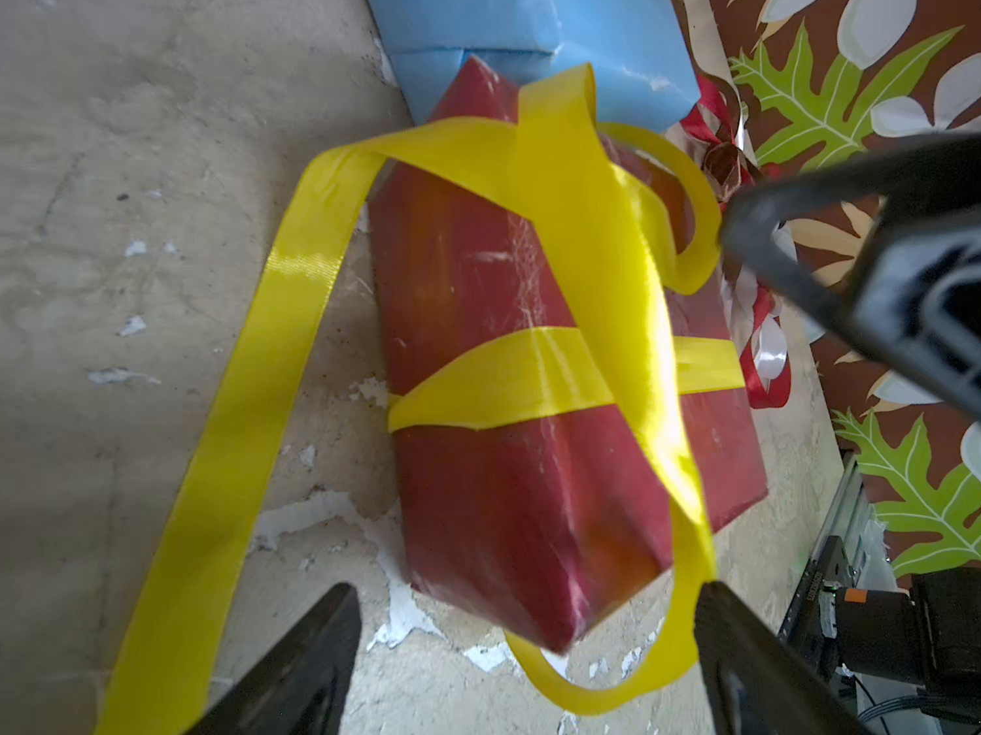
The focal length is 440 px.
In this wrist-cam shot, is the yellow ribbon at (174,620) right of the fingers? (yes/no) no
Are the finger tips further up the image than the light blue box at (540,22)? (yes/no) No.
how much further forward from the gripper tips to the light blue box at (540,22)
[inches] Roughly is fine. The along-axis distance from the fingertips to the light blue box at (540,22) works out to 4 inches.
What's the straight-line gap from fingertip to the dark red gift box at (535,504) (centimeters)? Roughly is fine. The separation between the fingertips and the dark red gift box at (535,504) measures 2 centimeters.
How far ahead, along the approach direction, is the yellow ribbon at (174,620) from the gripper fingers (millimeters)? Ignoring sideways offset, the yellow ribbon at (174,620) is ahead of the fingertips along the gripper's pointing direction by 6 millimeters.
